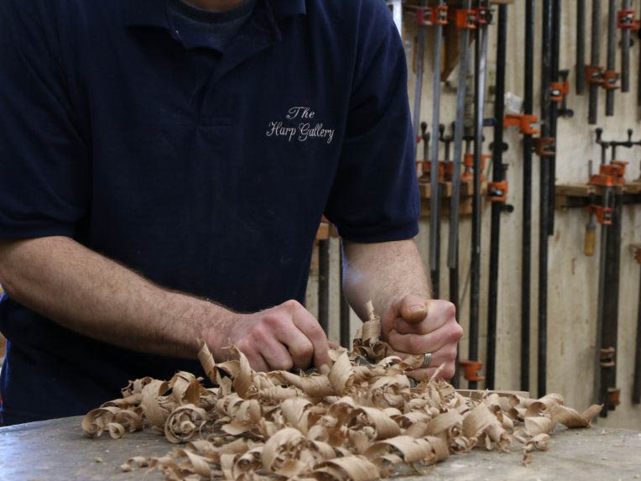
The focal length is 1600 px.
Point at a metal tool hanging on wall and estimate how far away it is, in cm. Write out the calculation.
Pixel: (607, 270)
Opposite edges: (605, 415), (612, 141)
Apparent size = sqrt((612 - 605)**2 + (415 - 141)**2) = 274 px
Real size ~ 63.6 cm
Distance = focal length * real size / apparent size = 1600 * 63.6 / 274 = 371.4 cm
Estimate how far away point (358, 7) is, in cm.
188.9
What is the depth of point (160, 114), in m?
1.793
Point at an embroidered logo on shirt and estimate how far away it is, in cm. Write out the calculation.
Pixel: (299, 127)
Opposite edges: (268, 124), (333, 130)
Apparent size = sqrt((333 - 268)**2 + (130 - 124)**2) = 65 px
Real size ~ 7.6 cm
Distance = focal length * real size / apparent size = 1600 * 7.6 / 65 = 187.1 cm
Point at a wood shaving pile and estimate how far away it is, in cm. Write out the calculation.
Pixel: (318, 423)
Opposite edges: (85, 431), (597, 410)
Apparent size = sqrt((597 - 85)**2 + (431 - 410)**2) = 512 px
Real size ~ 48.7 cm
Distance = focal length * real size / apparent size = 1600 * 48.7 / 512 = 152.2 cm
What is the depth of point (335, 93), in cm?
188.8
